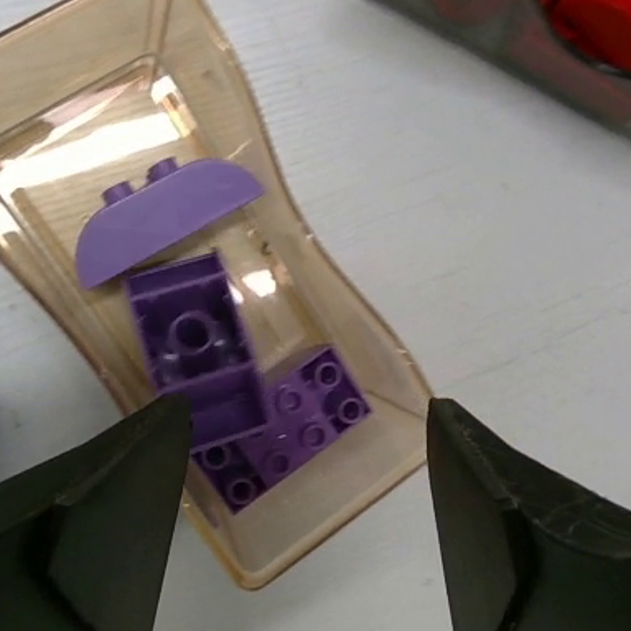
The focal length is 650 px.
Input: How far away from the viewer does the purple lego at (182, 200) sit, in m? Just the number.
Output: 0.200
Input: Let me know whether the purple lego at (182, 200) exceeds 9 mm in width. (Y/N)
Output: Y
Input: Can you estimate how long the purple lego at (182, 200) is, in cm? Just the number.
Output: 5.5
